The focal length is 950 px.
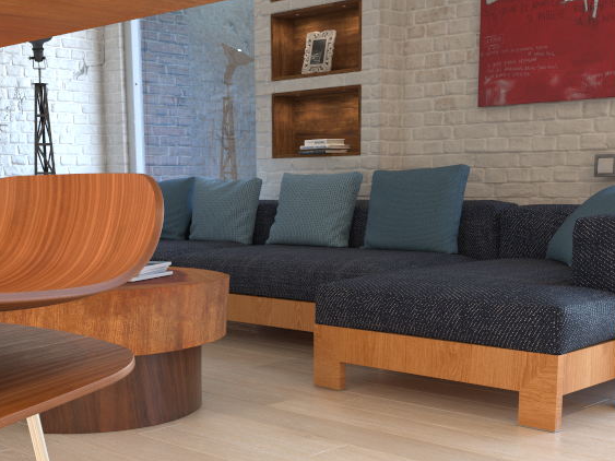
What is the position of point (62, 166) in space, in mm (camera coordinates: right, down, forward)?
(-1768, -454, 6959)

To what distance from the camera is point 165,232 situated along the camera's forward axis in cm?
578

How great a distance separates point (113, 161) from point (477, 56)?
3.18 meters

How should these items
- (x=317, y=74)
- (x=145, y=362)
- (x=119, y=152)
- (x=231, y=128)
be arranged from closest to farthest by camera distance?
(x=145, y=362) → (x=317, y=74) → (x=231, y=128) → (x=119, y=152)

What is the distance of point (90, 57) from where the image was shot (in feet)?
23.4

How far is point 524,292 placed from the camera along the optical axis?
9.92 feet

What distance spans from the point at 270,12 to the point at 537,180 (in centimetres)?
193

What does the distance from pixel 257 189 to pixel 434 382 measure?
215 centimetres

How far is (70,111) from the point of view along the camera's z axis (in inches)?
276

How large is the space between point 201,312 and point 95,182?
6.89 ft

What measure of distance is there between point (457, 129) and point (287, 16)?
130 cm

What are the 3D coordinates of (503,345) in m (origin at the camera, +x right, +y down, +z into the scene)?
(0.61, 0.36, 2.98)

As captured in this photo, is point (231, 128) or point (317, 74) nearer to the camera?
point (317, 74)

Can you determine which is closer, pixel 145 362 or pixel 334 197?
pixel 145 362

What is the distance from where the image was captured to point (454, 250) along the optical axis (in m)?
4.39

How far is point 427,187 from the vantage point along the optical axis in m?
4.50

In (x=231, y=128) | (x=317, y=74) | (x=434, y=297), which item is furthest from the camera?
(x=231, y=128)

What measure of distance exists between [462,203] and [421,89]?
35.4 inches

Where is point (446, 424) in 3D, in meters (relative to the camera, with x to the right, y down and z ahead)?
(0.44, 0.61, 2.96)

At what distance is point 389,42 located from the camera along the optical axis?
17.2ft

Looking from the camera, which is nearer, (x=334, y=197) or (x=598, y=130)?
(x=598, y=130)

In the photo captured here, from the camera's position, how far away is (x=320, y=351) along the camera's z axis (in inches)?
138

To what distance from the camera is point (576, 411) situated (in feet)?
10.3
